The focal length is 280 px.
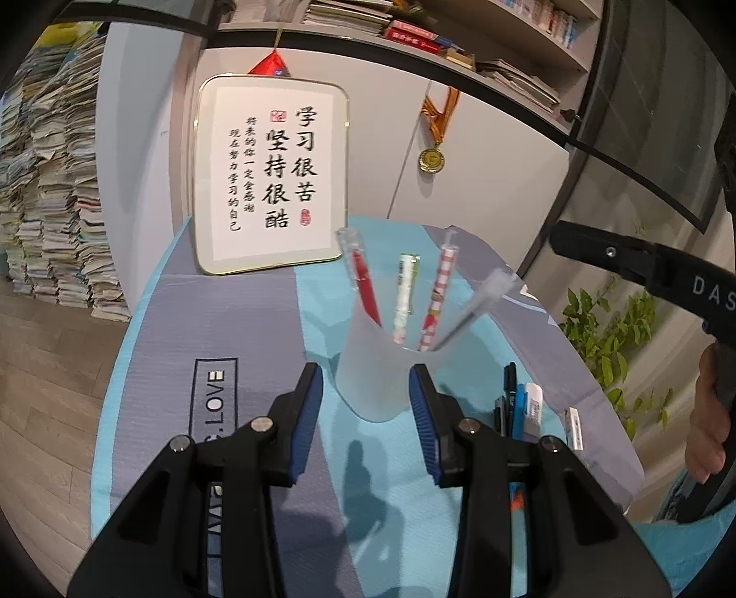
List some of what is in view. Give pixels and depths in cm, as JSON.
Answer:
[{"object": "red-and-white checked pen", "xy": [437, 295], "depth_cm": 19.5}, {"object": "gold-rimmed white calligraphy plaque", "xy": [272, 175], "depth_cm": 29.0}, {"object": "white eraser", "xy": [533, 405], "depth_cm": 23.9}, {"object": "white-and-green pen", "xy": [405, 295], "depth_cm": 19.9}, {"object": "blue-and-grey patterned cloth", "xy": [258, 318], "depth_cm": 26.4}, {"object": "orange ribbon", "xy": [438, 128], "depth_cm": 56.0}]

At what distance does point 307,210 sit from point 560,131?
32.68 inches

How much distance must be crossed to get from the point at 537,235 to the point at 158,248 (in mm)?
1159

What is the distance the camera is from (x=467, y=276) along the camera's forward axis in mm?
433

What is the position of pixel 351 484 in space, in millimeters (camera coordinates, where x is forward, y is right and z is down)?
(167, -13, 129)

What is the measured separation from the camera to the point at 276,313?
275 mm

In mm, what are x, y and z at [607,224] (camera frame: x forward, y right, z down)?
(623, 743, -238)

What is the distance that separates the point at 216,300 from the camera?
0.868 ft

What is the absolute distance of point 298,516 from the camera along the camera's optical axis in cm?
13.9

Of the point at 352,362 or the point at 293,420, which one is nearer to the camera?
the point at 293,420

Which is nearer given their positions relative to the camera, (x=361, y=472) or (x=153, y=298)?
(x=361, y=472)

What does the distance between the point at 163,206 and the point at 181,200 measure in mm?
53

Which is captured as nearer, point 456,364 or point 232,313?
point 232,313

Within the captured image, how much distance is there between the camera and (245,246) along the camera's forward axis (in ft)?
0.978

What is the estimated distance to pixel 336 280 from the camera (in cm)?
34.1

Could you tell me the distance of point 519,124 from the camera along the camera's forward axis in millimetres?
573

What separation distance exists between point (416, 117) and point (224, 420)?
2.179 ft

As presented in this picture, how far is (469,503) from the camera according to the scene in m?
0.047
